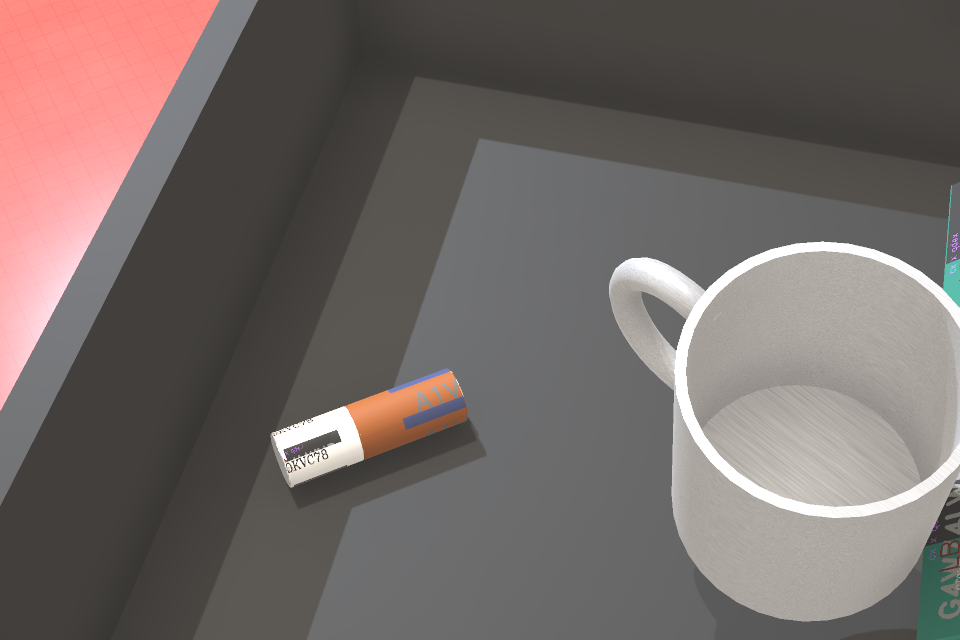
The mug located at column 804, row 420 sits 48.6 cm from the camera.
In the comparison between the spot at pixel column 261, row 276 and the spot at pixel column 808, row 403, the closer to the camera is the spot at pixel column 808, row 403.
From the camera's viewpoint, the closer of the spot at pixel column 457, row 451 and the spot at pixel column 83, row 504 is the spot at pixel column 83, row 504.
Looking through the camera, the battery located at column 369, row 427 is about 54.2 cm away.
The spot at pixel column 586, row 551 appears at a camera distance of 53.3 cm.
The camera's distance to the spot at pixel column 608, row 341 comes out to 58.9 cm.
